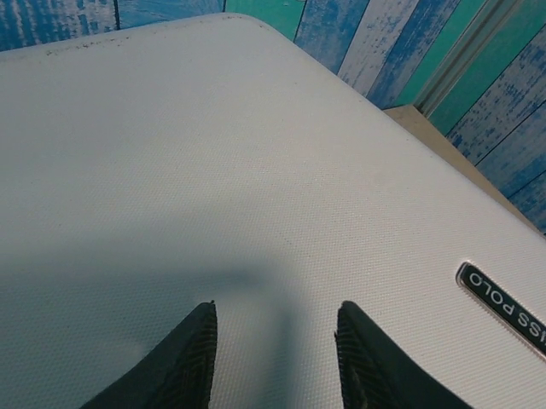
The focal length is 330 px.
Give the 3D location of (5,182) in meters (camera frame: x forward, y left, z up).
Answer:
(0.110, 0.090, 0.007)

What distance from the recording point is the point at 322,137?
16.3 centimetres

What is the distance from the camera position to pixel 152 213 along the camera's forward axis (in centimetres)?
11.5

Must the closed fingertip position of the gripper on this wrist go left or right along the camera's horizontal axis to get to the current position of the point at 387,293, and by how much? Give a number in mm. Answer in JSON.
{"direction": "right", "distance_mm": 41}

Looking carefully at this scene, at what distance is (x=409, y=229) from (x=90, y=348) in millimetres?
124

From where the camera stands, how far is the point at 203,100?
0.162 m

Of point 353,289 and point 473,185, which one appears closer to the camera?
point 353,289

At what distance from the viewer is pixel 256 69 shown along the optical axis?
19.0 cm

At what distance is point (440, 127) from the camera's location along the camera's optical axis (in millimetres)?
666

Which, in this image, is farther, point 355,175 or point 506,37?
point 506,37

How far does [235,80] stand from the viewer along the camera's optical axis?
0.585ft

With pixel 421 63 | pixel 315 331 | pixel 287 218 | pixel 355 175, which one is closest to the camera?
pixel 315 331

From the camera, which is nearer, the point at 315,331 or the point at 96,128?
the point at 315,331

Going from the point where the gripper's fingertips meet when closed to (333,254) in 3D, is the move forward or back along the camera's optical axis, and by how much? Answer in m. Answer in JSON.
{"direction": "forward", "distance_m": 0.029}

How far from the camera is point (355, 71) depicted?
484mm

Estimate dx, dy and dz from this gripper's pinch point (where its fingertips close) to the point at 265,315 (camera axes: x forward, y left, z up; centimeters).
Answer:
(0.9, 0.3, -0.2)

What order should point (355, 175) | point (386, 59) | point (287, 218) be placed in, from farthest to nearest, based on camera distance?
point (386, 59) > point (355, 175) > point (287, 218)

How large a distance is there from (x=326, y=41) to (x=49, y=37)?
0.292m

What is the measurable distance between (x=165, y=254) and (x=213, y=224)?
0.019m

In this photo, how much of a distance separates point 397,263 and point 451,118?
2.031 feet

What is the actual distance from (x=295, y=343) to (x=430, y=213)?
0.091 meters

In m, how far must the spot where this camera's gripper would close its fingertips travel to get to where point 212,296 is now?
0.022

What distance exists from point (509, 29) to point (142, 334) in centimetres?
67.4

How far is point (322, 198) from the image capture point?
138mm

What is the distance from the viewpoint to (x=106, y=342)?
0.291 ft

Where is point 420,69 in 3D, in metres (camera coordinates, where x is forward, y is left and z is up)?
(0.575, -0.253, 0.236)

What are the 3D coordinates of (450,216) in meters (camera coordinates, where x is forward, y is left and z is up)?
(0.154, -0.082, -0.006)
